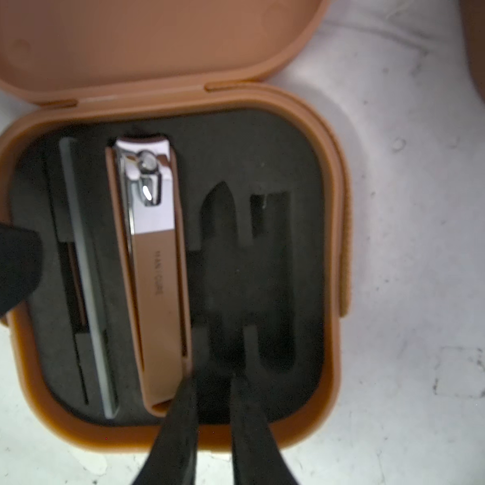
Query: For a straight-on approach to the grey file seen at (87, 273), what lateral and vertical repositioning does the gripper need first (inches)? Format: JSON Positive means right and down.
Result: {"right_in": -1.6, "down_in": -1.5}
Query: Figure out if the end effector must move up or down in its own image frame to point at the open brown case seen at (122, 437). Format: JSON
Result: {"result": "down"}
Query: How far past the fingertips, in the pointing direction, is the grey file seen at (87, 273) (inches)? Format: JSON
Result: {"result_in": 0.4}
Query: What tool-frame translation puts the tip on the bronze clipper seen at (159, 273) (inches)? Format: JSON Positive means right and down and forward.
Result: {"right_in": -0.6, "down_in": -1.6, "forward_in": 0.3}
